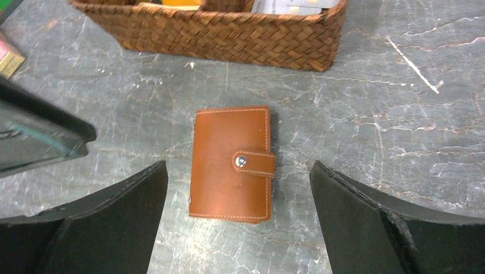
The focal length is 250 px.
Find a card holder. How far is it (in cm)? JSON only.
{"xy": [233, 157], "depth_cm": 22.4}
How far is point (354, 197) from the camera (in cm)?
9.2
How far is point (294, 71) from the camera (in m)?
0.249
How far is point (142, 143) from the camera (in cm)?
27.6
